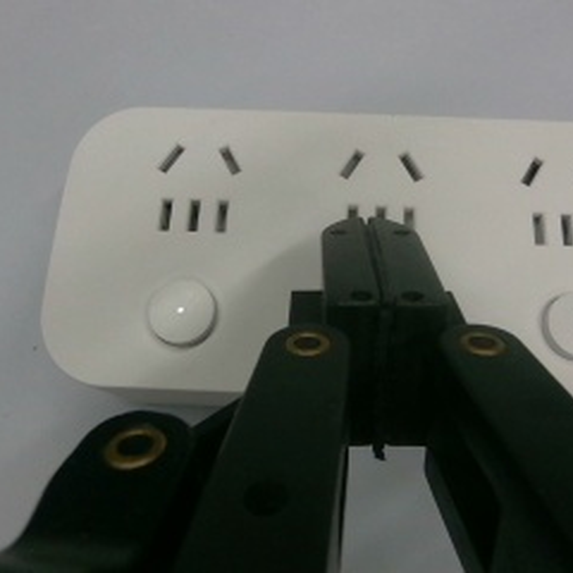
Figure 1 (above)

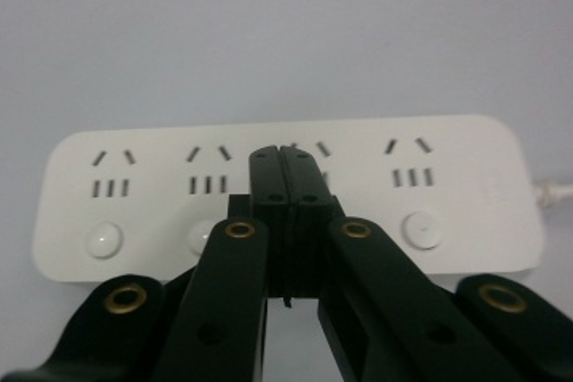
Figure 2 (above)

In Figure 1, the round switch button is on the left.
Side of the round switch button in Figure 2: right.
